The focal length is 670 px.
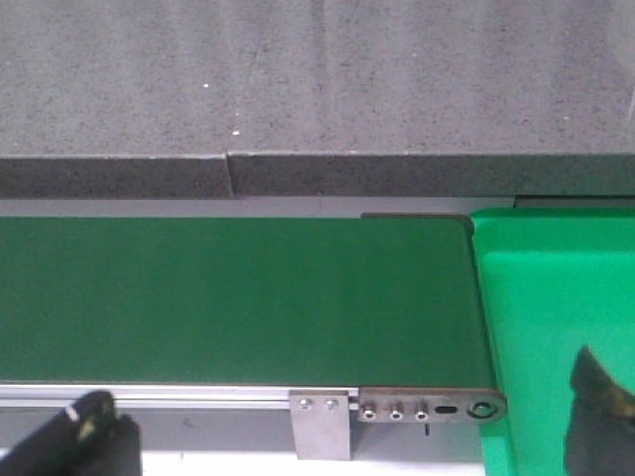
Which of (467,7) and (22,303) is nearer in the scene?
(22,303)

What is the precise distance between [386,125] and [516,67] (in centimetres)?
15.1

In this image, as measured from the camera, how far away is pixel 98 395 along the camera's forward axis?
0.107m

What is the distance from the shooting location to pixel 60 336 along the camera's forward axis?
1.347 ft

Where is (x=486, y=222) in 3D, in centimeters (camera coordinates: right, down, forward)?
(13.5, -1.2, 53.2)

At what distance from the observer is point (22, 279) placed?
44.8cm

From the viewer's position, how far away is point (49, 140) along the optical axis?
533 millimetres

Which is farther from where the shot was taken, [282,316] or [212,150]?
[212,150]

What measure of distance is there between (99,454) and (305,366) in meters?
0.286

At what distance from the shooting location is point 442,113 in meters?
0.540

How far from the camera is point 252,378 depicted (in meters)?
0.379

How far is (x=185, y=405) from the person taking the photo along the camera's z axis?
0.382 meters

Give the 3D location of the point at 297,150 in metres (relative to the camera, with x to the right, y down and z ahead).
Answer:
(-0.015, -0.066, 0.508)

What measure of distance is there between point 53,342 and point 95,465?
334mm

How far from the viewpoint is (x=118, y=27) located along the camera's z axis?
693mm

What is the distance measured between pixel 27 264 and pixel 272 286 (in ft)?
0.552

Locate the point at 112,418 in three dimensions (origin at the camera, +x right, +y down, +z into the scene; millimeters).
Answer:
(-32, 28, 105)

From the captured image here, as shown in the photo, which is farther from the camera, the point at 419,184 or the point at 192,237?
the point at 419,184

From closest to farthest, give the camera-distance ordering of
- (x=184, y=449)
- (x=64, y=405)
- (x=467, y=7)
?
(x=64, y=405), (x=184, y=449), (x=467, y=7)

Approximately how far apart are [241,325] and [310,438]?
7.9 centimetres

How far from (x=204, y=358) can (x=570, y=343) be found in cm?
25.9

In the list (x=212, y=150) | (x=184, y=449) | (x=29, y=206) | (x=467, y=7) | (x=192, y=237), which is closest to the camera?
(x=184, y=449)

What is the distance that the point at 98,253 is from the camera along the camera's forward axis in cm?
46.4
